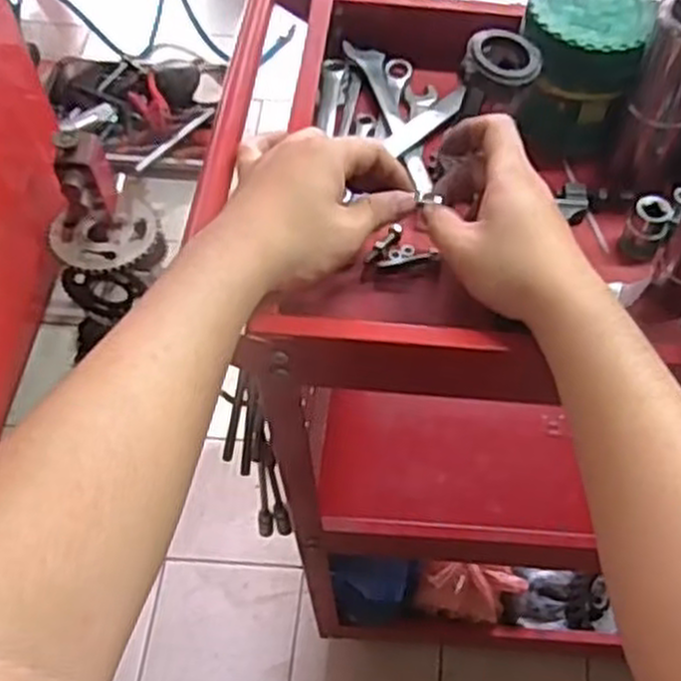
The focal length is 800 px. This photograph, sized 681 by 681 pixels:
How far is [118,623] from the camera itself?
1.065ft

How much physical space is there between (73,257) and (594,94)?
976mm

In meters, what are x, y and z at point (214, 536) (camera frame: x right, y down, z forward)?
(-0.184, 0.291, 1.171)

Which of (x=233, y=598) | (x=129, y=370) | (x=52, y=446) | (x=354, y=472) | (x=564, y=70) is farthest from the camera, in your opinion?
(x=233, y=598)

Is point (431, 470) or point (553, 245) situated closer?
point (553, 245)

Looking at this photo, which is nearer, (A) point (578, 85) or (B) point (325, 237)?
(B) point (325, 237)

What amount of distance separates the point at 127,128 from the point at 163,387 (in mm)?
1417

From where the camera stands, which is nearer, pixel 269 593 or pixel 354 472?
pixel 354 472

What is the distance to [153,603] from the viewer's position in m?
1.128

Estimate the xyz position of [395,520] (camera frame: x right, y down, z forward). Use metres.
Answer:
(0.053, 0.174, 0.750)

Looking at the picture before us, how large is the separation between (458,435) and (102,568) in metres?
0.571

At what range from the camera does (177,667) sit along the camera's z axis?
1064 millimetres

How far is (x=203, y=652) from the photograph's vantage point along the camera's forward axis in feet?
3.527

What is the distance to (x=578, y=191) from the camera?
611 mm

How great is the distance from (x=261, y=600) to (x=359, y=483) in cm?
42.7

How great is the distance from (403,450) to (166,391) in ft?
1.565

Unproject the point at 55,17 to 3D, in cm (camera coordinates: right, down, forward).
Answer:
(-64.6, -72.9, 200.7)

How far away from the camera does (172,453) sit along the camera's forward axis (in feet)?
1.191

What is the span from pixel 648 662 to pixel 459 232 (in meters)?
0.264

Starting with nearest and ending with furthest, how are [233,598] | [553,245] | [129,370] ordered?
1. [129,370]
2. [553,245]
3. [233,598]

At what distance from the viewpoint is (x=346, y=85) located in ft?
2.291

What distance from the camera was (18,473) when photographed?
12.44 inches

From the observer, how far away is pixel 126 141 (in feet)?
5.499
